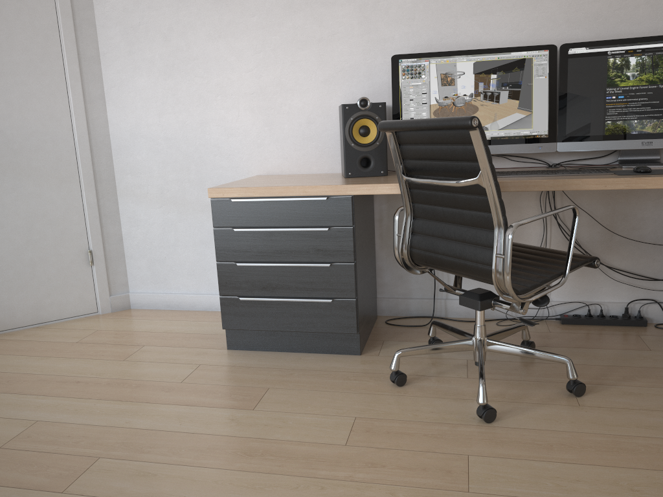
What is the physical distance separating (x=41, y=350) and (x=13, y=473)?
111 centimetres

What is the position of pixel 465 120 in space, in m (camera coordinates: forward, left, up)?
(1.70, -0.40, 0.38)

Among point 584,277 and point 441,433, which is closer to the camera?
point 441,433

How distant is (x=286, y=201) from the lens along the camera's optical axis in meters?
2.38

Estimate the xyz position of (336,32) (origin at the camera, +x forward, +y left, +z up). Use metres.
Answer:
(2.77, -0.02, 1.04)

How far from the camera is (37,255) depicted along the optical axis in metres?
3.05

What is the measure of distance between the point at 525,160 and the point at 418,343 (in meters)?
1.00

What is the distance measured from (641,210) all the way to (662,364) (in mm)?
737

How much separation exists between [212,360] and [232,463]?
84 cm

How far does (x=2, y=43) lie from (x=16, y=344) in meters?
1.48

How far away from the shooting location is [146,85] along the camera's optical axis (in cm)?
304

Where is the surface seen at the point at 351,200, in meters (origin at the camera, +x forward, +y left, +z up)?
(2.32, -0.08, 0.19)

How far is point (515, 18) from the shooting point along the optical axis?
2.58 metres

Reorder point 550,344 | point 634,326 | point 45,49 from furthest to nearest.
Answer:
point 45,49 > point 634,326 > point 550,344

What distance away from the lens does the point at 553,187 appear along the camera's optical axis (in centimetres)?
214

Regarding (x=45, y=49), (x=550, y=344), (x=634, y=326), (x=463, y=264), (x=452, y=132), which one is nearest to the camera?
(x=452, y=132)

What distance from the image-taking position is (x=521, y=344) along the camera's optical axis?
7.97 feet

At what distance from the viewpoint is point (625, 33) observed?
8.20 feet

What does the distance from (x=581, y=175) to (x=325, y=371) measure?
4.18ft

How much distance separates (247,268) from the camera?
2.49 meters

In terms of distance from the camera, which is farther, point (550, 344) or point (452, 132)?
point (550, 344)

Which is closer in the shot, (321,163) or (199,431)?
(199,431)

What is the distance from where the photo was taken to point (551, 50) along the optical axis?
2488mm
